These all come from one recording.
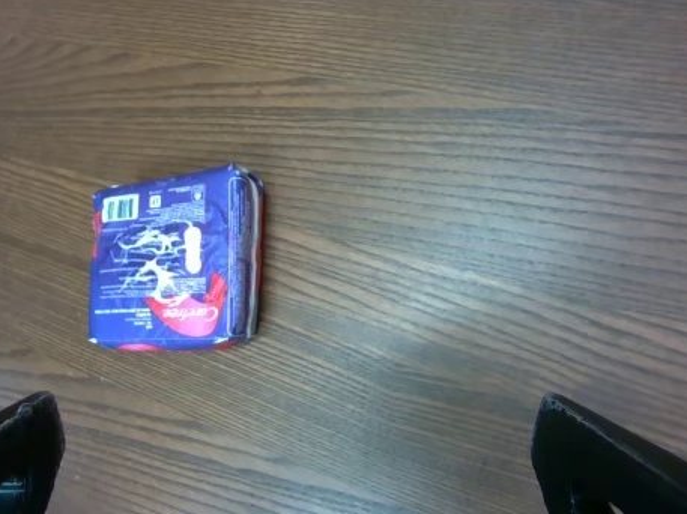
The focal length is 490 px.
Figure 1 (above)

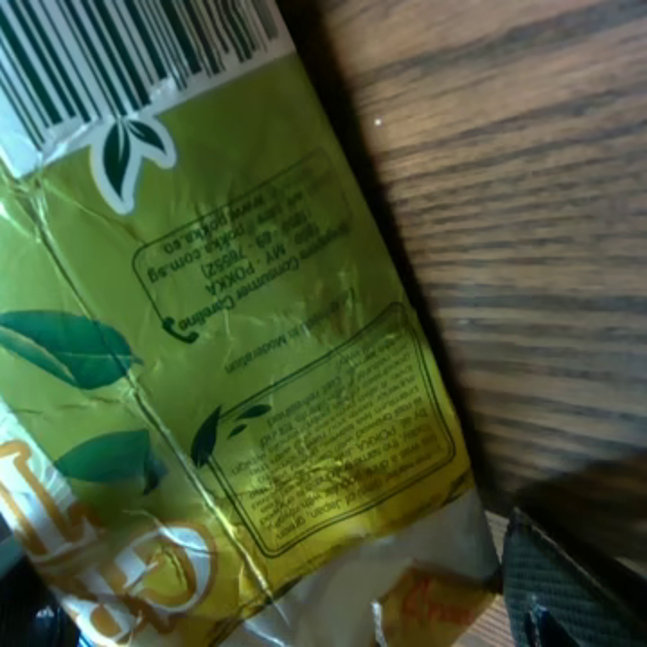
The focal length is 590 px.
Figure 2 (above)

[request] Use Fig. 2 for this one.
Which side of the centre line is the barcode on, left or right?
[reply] left
